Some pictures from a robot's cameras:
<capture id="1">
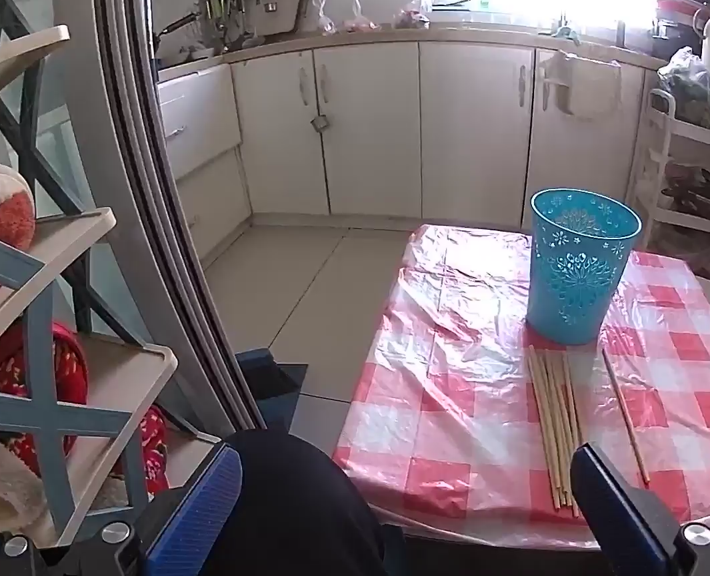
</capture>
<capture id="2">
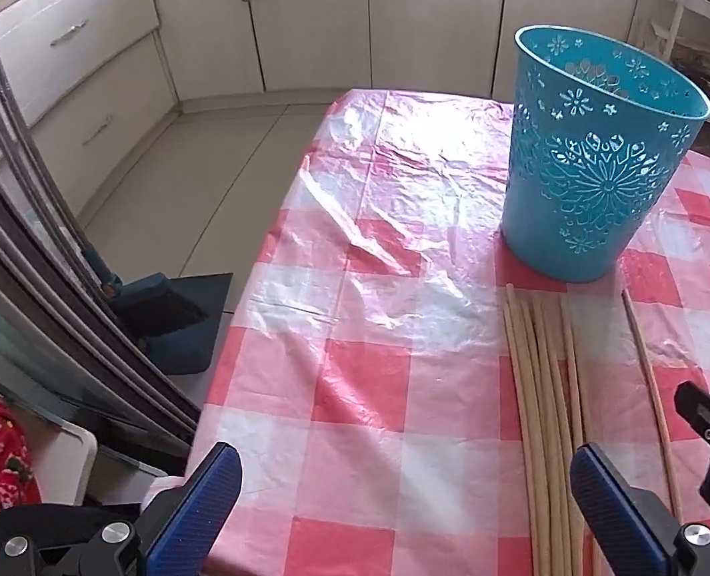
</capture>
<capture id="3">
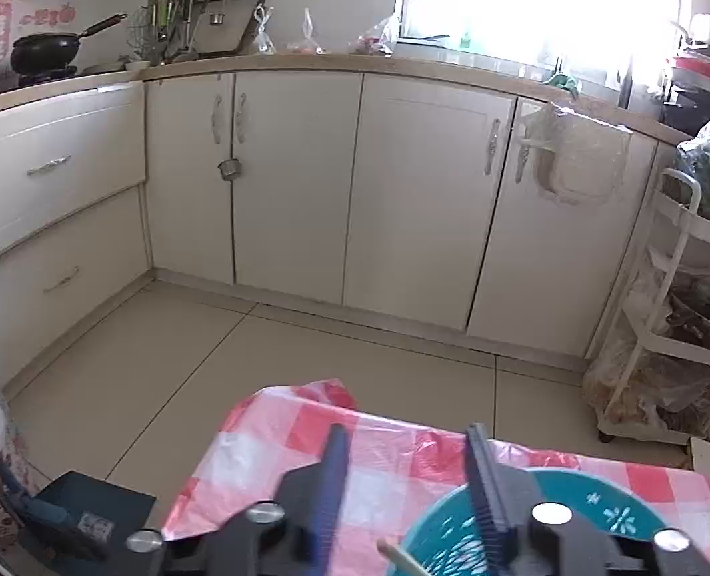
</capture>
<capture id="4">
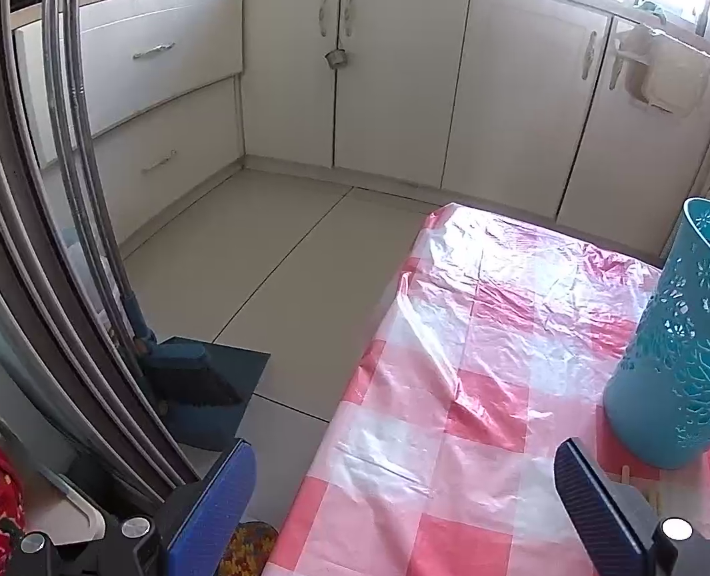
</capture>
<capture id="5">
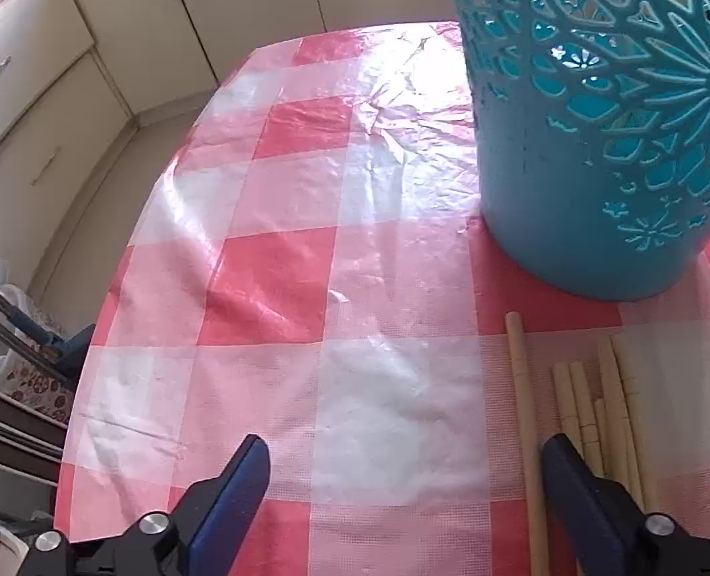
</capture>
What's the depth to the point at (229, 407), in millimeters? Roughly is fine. ~140 mm
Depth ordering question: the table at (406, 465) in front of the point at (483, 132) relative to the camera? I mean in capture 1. yes
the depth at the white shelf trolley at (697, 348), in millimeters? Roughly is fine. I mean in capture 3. ~671 mm
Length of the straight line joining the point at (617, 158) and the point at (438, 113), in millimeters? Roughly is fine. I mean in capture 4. ~528 mm
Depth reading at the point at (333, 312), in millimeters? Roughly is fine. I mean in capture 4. ~946 mm
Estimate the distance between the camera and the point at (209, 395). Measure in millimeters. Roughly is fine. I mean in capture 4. ~578 mm
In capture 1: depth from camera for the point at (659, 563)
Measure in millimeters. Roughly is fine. ~49 mm
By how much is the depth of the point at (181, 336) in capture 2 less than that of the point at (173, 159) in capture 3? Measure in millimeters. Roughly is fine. 416 mm
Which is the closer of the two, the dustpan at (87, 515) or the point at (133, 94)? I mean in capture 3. the dustpan at (87, 515)
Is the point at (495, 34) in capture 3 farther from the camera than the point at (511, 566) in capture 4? yes
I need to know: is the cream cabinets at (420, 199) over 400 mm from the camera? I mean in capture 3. yes
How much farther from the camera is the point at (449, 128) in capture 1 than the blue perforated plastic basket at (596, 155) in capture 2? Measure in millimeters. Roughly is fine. 1109 mm
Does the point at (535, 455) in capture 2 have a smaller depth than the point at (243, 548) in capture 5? no
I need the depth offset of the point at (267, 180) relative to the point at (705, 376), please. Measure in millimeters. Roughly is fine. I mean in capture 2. ~867 mm
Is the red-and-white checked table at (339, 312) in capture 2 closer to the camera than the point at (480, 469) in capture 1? yes
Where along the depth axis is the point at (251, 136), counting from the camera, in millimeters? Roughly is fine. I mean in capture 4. ~1397 mm
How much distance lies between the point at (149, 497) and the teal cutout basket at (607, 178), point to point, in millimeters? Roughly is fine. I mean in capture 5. ~180 mm
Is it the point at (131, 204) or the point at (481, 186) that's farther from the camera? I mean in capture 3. the point at (131, 204)
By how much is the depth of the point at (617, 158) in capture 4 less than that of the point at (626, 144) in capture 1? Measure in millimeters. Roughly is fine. 155 mm
